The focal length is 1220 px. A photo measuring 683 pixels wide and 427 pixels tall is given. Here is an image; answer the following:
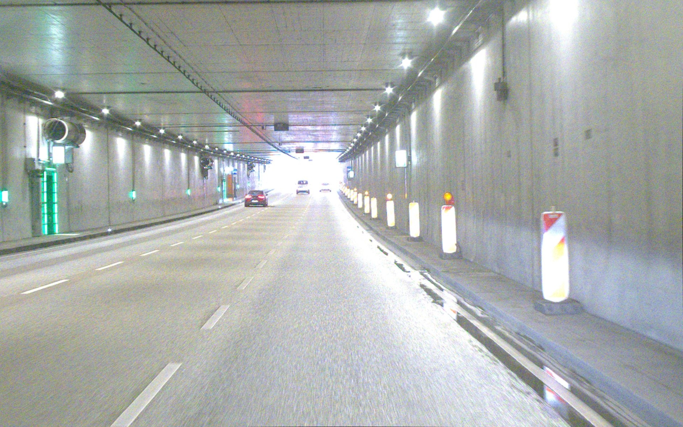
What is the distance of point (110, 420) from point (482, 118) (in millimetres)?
17658

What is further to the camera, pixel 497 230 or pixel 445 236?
pixel 445 236

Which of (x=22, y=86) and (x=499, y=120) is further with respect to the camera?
(x=22, y=86)

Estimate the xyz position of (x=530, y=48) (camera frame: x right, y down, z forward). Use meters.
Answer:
(2.94, -2.46, 18.70)

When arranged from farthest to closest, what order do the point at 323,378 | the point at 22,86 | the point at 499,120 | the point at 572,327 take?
the point at 22,86
the point at 499,120
the point at 572,327
the point at 323,378

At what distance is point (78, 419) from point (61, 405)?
0.55 metres

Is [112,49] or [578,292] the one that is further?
[112,49]

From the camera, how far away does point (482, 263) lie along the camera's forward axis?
2478 centimetres

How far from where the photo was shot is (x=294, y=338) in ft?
43.6

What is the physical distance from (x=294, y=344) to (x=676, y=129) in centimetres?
447

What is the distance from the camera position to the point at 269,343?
12829 mm

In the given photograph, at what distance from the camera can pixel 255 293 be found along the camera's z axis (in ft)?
63.5

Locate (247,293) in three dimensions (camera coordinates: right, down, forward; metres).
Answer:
(-1.45, 1.32, 19.28)

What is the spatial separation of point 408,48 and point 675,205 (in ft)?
63.8

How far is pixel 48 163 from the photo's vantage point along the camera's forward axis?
4047 centimetres

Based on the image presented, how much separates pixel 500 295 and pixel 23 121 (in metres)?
22.9

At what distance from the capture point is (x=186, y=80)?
38.2 meters

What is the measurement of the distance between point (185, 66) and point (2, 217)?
6.78 metres

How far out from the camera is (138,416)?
27.7ft

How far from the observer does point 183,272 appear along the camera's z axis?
79.0ft

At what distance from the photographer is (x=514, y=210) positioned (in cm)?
2065

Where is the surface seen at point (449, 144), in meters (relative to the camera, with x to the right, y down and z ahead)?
(2.91, -1.70, 32.17)

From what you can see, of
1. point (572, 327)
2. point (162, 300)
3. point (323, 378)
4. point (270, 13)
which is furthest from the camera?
point (270, 13)
